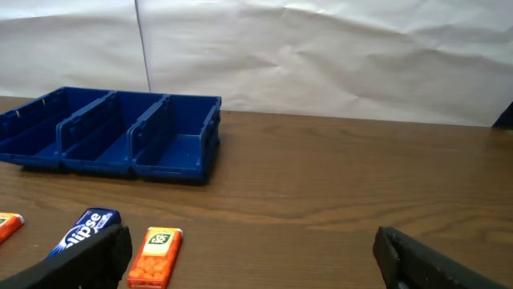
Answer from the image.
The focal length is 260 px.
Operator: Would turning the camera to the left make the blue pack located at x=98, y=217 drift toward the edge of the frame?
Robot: no
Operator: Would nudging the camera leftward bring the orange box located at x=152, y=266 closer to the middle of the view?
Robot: yes
